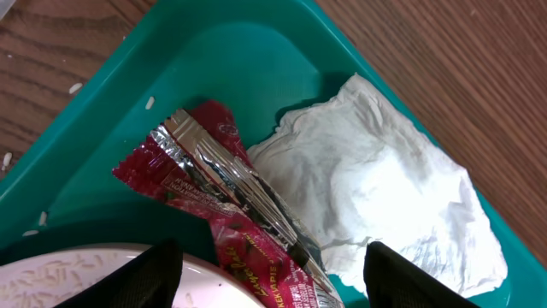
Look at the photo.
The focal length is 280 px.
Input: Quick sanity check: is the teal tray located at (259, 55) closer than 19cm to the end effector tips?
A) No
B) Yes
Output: B)
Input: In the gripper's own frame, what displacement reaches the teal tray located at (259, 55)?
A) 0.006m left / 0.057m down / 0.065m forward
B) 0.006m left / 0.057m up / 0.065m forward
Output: B)
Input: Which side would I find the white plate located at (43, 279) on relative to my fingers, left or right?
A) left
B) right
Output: A)
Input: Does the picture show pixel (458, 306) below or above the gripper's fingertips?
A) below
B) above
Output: A)
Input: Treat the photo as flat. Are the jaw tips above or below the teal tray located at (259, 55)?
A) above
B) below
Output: B)
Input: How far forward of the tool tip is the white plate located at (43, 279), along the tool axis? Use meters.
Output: 0.013m
